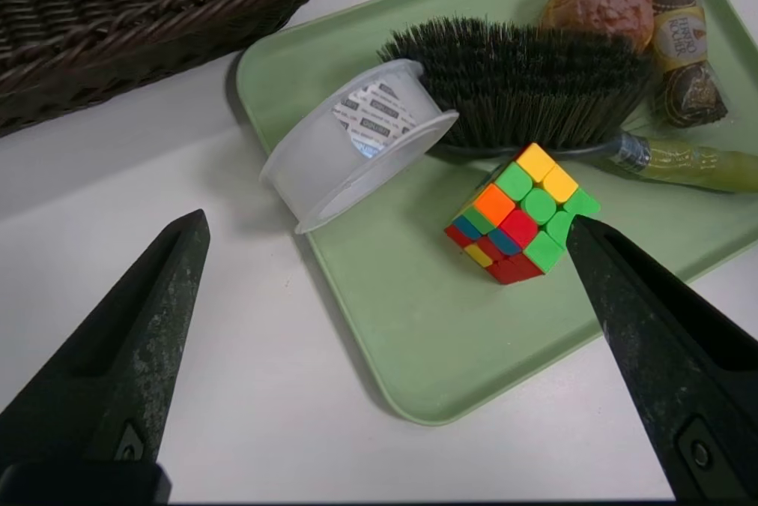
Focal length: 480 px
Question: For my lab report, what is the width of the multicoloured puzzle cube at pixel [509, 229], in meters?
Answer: about 0.074 meters

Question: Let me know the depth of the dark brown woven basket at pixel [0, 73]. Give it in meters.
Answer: about 0.200 meters

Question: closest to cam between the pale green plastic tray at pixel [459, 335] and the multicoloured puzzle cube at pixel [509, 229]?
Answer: the multicoloured puzzle cube

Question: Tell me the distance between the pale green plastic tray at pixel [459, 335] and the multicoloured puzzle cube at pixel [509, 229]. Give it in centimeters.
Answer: about 8.0 centimeters

